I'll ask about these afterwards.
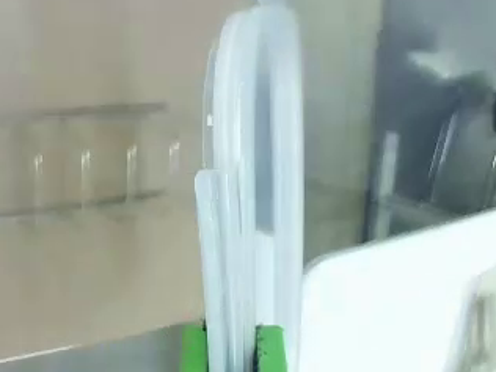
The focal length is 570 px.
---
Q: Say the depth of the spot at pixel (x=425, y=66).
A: 2.02 metres
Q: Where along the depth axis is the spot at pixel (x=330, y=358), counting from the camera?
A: 0.78 metres
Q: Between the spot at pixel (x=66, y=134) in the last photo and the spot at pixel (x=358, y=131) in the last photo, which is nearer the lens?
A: the spot at pixel (x=66, y=134) in the last photo
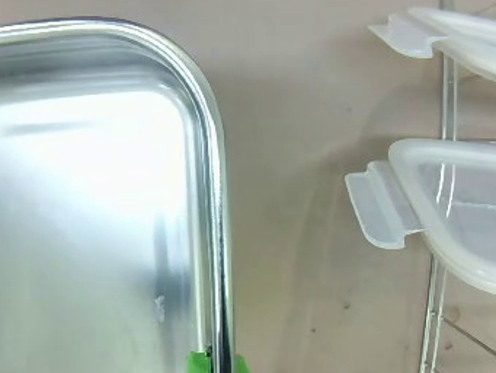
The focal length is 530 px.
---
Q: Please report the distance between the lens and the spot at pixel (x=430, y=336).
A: 0.33 metres
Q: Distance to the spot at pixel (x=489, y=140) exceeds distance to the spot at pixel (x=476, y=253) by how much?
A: 0.14 metres
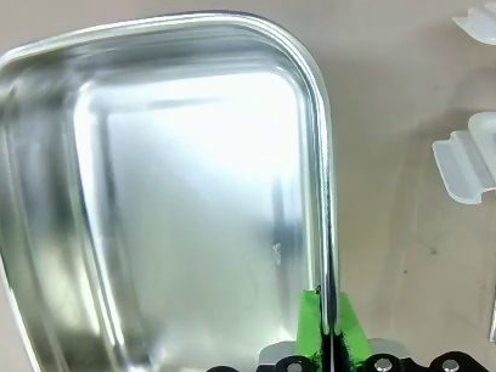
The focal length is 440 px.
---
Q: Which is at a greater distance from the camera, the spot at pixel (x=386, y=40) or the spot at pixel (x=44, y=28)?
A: the spot at pixel (x=44, y=28)
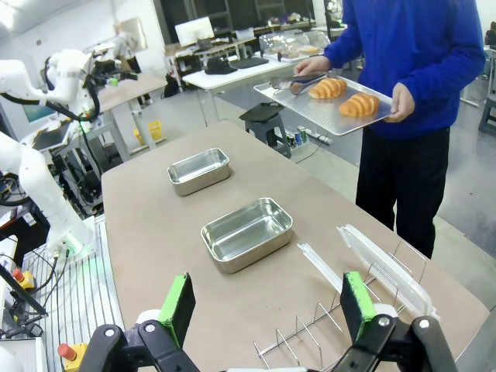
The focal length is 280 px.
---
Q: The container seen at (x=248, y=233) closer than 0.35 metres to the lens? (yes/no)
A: no
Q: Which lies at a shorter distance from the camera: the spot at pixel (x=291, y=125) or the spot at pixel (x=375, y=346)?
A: the spot at pixel (x=375, y=346)
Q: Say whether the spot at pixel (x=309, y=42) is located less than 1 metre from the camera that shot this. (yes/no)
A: no
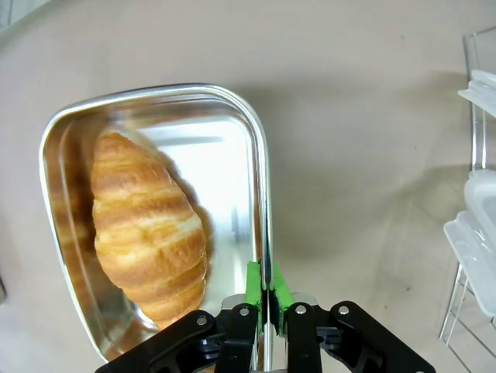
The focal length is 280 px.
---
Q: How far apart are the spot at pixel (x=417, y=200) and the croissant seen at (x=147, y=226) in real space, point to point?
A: 0.20 metres
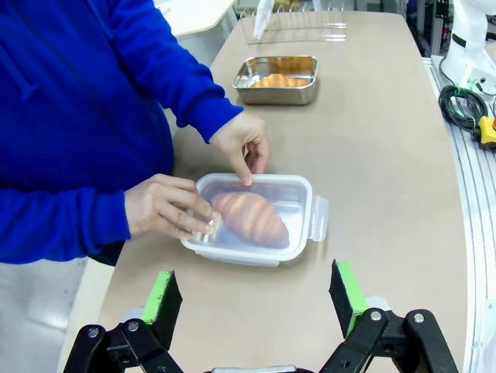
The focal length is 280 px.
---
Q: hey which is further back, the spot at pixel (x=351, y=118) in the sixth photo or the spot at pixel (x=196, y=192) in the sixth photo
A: the spot at pixel (x=351, y=118) in the sixth photo
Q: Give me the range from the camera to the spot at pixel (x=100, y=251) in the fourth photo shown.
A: 0.90 metres
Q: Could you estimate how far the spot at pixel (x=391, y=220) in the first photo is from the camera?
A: 2.09 metres
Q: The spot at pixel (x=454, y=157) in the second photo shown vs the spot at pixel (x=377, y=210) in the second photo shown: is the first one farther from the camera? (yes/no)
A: yes
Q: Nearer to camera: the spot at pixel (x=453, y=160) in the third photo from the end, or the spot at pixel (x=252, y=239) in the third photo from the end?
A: the spot at pixel (x=252, y=239) in the third photo from the end
